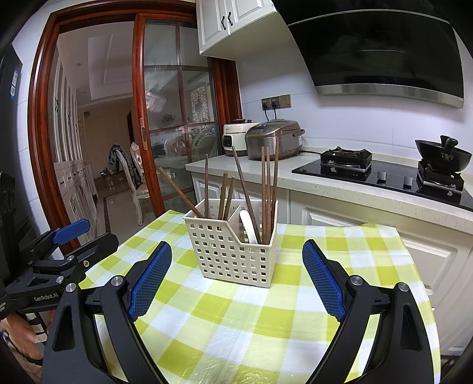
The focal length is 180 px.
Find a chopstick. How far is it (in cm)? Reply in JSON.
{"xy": [196, 212], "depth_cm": 32.2}
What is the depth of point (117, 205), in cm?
313.5
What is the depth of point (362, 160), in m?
0.584
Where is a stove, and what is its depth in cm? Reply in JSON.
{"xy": [347, 165], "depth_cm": 64.4}
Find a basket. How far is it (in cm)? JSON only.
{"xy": [225, 258], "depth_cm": 30.4}
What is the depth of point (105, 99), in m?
3.246
